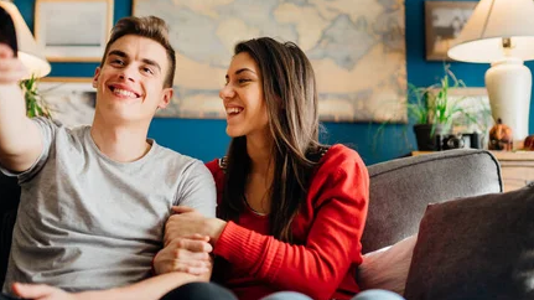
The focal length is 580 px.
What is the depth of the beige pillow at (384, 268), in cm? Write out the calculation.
Opposite edges: (402, 239), (402, 295)
Physical span ≈ 13.3 cm
Span in pixels = 295 - 239 = 56 px
Distance from the camera = focal length · physical span / span in pixels = 580 · 13.3 / 56 = 137.8 cm
